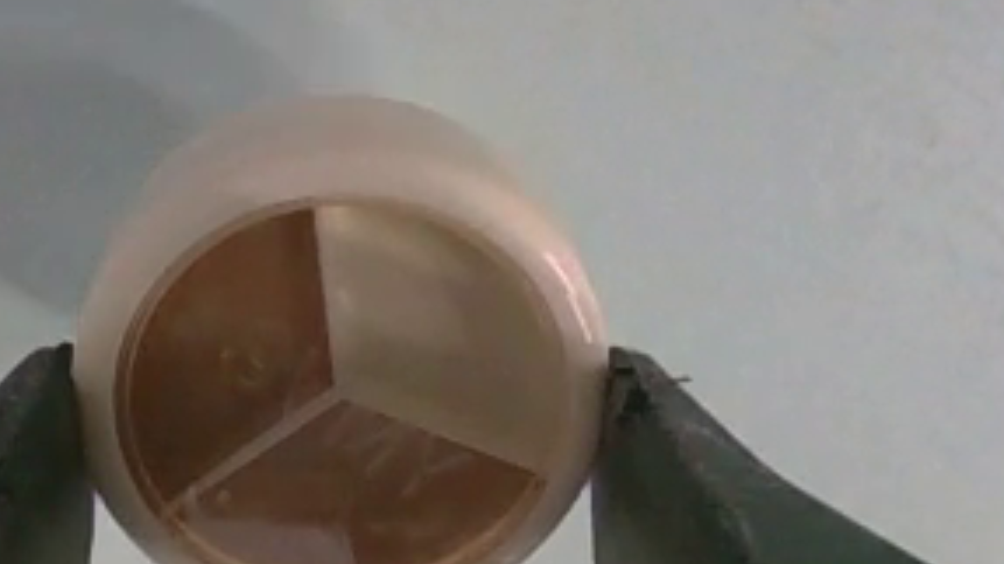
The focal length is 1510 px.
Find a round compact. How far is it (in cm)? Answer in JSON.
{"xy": [341, 320], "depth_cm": 13.5}
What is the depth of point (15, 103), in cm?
16.7
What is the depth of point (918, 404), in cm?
18.2
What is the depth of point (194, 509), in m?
0.138
